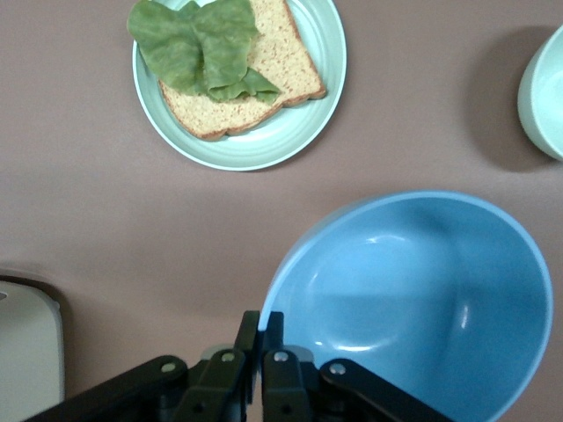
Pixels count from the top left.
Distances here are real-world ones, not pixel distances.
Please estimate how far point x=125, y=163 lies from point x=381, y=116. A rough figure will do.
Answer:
27 cm.
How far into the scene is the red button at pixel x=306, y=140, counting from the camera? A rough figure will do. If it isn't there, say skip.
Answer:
skip
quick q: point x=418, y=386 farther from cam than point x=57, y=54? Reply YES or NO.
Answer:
NO.
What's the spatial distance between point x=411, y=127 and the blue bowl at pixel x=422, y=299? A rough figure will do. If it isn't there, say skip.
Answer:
21 cm.
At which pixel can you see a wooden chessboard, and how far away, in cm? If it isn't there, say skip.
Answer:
skip
